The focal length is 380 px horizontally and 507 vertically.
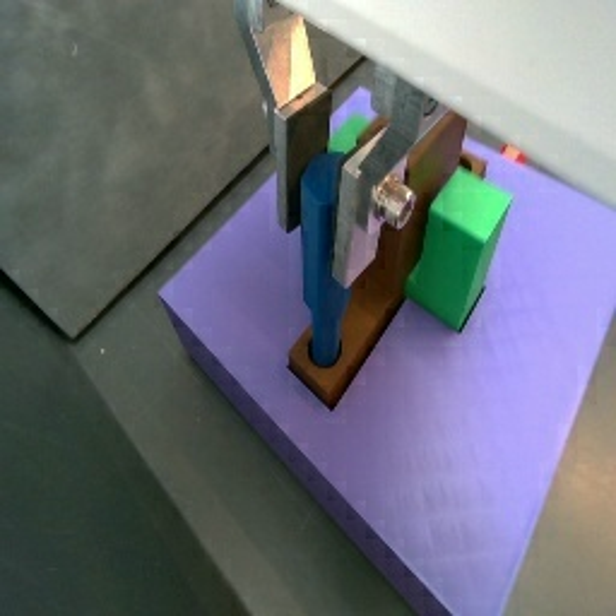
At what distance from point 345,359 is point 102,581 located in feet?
0.43

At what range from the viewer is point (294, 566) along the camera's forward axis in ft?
0.71

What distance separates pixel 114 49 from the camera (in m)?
0.32

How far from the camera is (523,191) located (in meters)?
0.26

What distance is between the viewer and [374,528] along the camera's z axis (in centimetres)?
17.4

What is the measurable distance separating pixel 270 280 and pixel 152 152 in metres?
0.17

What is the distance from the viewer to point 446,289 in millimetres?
207

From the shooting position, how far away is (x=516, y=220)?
25.3 cm

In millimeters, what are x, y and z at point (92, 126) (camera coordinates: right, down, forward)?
(-174, -116, 313)

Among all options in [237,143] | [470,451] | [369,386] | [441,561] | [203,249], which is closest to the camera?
[441,561]

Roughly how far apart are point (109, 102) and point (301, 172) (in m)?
0.26

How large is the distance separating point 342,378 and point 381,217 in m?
0.10

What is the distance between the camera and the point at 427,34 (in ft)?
0.22

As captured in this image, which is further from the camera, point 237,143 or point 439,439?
point 237,143

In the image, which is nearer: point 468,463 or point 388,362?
point 468,463

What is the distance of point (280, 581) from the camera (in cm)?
21.4

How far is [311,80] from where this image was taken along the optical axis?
0.445 feet

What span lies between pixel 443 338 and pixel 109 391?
24.0 cm

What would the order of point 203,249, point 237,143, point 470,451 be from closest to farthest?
point 470,451, point 203,249, point 237,143

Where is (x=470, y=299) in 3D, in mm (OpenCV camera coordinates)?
(94, -5, 208)

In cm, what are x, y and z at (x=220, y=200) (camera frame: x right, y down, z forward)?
(-8.0, -8.2, 37.3)

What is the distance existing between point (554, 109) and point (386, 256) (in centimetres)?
15.2

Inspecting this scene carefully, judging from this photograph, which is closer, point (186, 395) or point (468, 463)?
point (468, 463)
